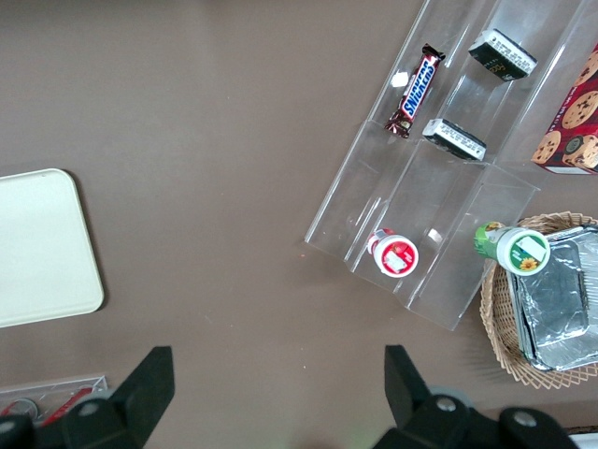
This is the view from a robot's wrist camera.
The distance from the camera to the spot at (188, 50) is 0.574 m.
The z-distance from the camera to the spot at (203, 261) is 0.625 m.
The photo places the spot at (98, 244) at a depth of 0.613 m.
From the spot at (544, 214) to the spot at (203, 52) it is 0.591 m.
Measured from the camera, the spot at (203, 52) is 0.575 m away.
